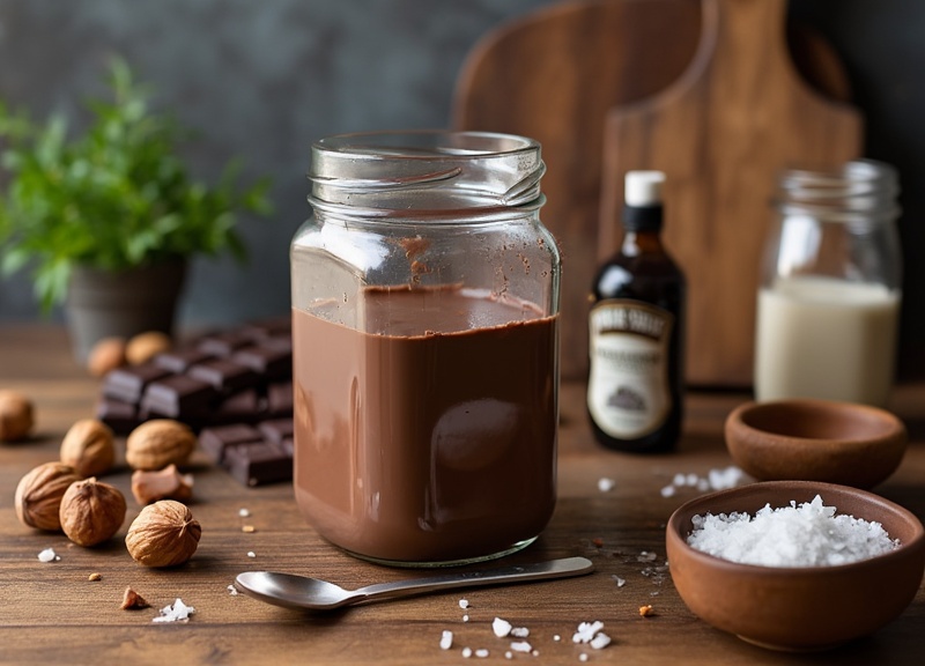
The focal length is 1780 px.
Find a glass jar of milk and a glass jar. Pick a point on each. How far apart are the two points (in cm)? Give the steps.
Glass jar of milk: at (831, 287), depth ≈ 80.3 cm
Glass jar: at (426, 347), depth ≈ 59.8 cm
Difference across the image ≈ 18.1 cm
Depth difference = 80.3 - 59.8 = 20.5 cm
Straight-line distance = √(difference across the image² + depth difference²) = √(18.1² + 20.5²) = 27.3 cm
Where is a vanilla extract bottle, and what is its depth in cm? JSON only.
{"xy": [638, 331], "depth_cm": 72.8}
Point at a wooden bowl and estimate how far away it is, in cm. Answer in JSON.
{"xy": [816, 441], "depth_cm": 66.8}
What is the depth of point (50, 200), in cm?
85.5
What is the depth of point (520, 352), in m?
0.613
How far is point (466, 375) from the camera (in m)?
0.603
